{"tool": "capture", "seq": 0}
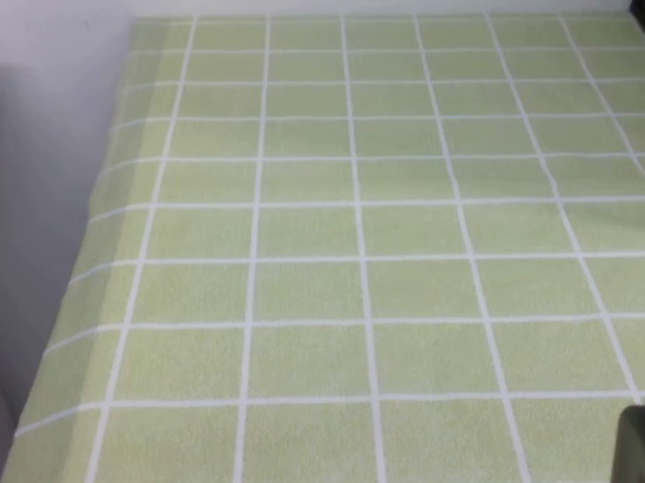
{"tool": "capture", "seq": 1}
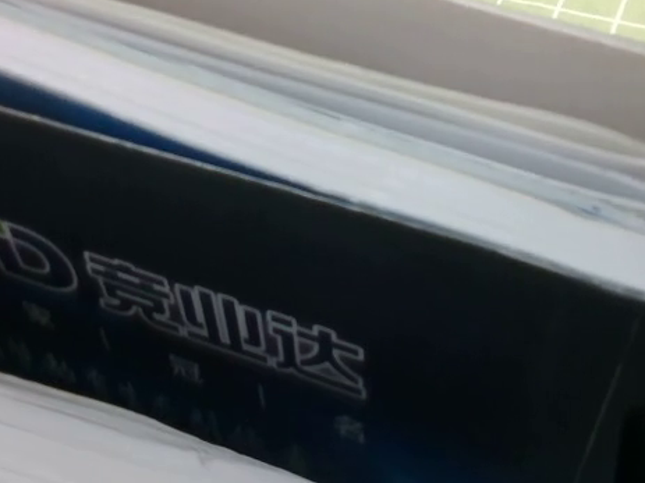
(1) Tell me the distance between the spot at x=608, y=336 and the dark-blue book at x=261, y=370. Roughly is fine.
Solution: 7 centimeters
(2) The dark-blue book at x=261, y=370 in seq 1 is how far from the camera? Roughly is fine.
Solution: 16 centimeters
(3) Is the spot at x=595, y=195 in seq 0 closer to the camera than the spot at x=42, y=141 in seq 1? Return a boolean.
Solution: false
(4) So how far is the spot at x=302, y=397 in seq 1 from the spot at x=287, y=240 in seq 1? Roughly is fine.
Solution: 4 centimeters
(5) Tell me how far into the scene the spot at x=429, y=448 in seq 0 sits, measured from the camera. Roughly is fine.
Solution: 29 centimeters
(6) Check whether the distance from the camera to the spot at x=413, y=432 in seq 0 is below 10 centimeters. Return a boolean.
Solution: false
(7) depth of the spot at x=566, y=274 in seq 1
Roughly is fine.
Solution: 11 centimeters
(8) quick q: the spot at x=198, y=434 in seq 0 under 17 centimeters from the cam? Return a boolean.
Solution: false
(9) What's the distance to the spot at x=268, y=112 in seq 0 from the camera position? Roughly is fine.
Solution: 46 centimeters
